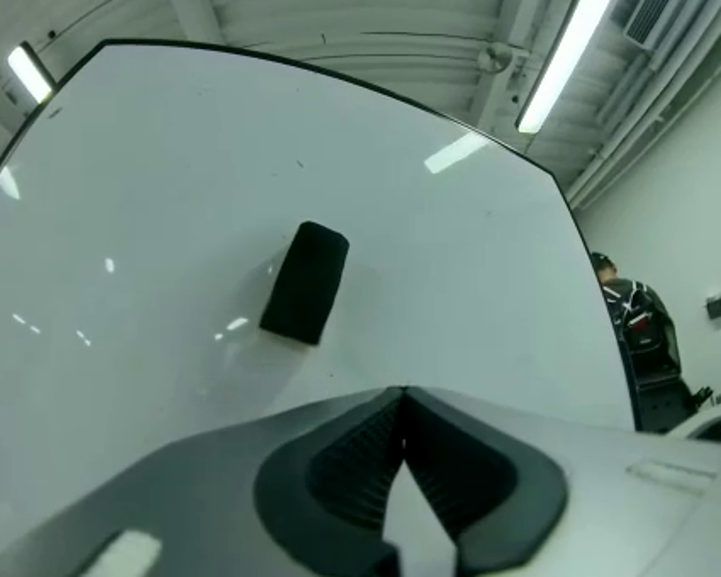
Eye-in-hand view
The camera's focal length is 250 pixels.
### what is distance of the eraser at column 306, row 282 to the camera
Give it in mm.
224

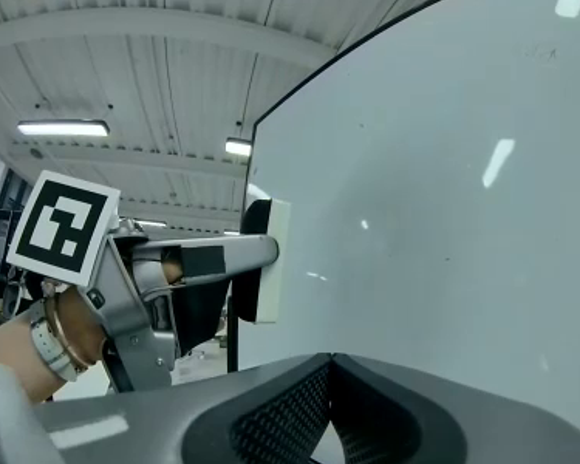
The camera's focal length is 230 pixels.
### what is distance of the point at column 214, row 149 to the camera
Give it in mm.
2808

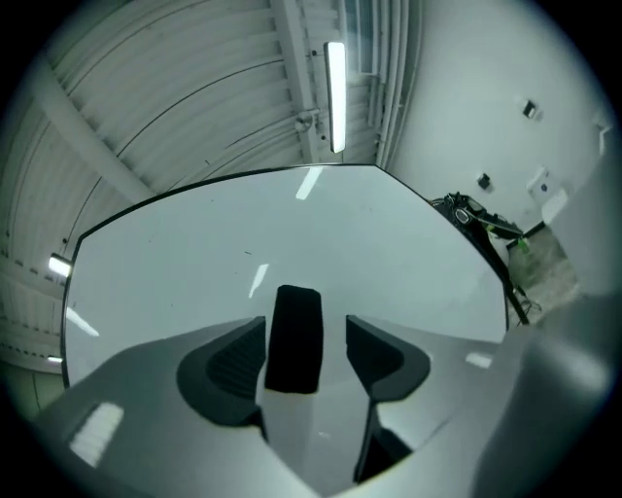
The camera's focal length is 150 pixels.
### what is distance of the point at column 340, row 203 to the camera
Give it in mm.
346

